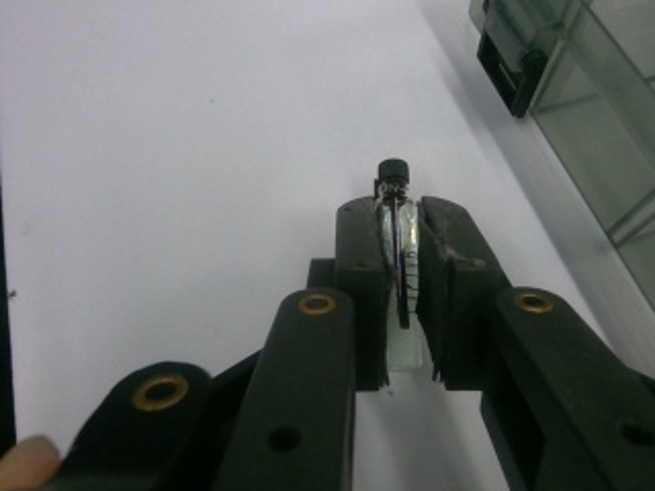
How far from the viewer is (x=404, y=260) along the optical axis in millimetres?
96

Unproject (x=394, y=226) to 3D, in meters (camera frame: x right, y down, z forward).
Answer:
(0.015, -0.004, 0.099)

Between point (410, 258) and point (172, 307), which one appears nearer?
point (410, 258)

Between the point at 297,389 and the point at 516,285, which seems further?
the point at 516,285

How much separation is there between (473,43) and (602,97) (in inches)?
2.61

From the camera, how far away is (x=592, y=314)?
0.111m

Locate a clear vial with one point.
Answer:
(398, 269)

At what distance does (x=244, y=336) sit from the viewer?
118 millimetres

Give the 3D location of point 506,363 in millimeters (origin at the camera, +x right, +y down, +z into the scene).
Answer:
(29, 19, 69)

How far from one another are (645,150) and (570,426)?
7.1cm

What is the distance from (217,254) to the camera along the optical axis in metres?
0.128

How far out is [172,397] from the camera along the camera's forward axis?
6.1 centimetres

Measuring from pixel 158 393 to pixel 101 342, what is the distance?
0.224 feet

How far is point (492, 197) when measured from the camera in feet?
0.417

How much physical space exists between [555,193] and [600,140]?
0.079ft

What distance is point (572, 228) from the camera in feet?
0.396

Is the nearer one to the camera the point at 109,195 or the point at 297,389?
the point at 297,389

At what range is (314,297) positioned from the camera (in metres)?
0.076
